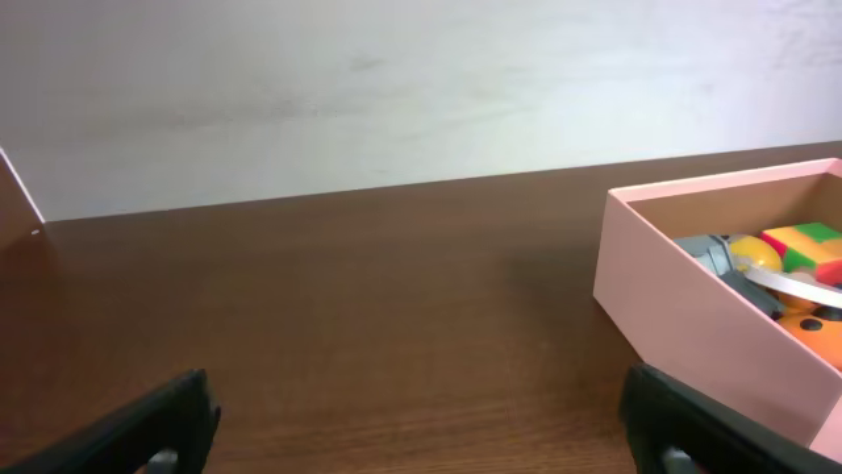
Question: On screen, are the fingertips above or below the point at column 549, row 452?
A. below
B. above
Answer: B

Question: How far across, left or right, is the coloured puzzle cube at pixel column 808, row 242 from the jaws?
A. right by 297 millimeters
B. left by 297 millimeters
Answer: A

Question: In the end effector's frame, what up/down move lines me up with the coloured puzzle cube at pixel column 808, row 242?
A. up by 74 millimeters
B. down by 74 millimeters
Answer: B

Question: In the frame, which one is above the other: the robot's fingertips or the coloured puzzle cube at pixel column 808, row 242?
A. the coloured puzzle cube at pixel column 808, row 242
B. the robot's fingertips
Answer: A

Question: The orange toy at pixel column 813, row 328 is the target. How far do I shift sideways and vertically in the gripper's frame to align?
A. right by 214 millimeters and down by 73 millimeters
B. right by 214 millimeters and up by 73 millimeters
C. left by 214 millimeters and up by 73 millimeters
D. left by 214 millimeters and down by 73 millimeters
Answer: A

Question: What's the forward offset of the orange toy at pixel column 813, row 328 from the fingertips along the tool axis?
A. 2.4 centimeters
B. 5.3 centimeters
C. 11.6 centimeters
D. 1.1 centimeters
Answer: C

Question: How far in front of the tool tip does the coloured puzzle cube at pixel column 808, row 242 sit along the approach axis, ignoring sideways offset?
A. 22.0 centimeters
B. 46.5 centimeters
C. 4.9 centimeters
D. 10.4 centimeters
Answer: A

